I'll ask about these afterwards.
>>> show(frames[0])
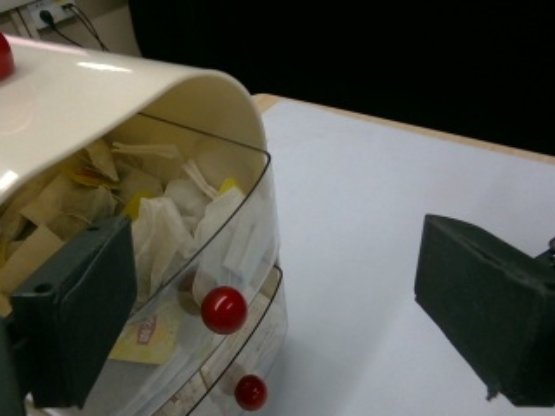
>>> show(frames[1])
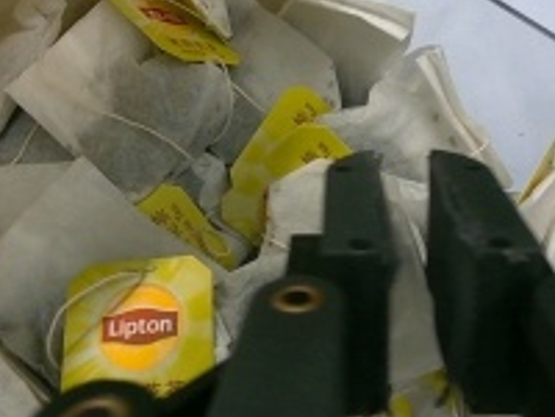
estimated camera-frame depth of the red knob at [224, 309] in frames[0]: 5.3 in.
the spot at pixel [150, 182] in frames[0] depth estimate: 7.1 in.
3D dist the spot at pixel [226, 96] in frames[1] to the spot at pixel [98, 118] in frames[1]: 1.1 in.
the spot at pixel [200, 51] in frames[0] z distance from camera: 53.8 in.
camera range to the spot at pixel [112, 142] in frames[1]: 5.4 in.
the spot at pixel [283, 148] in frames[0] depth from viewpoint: 17.8 in.
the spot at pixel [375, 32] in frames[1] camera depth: 5.3 in.
